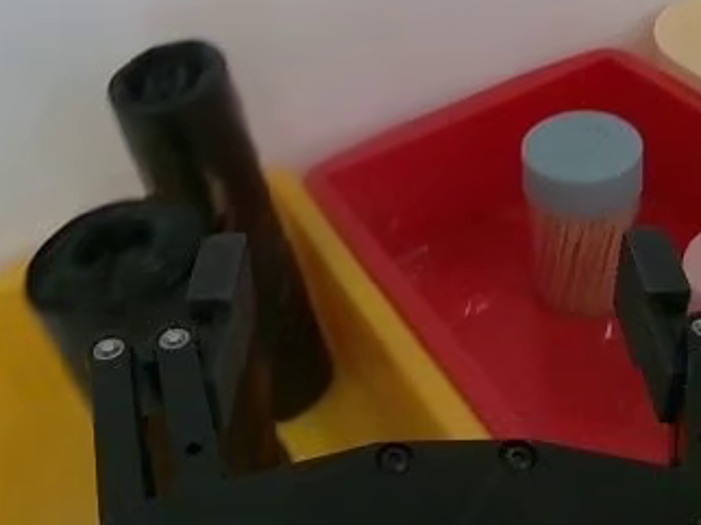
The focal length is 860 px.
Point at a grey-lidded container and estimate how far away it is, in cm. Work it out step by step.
Position in the image: (580, 157)
Edges: (583, 112), (583, 314)
Size in the image = 314 - 112 = 202 px
Actual size ≈ 9.2 cm
Depth = focal length × actual size / size in the image = 860 × 9.2 / 202 = 39.2 cm
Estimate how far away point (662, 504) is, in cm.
11.0
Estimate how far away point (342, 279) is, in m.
0.34
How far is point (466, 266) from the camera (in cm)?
43.2
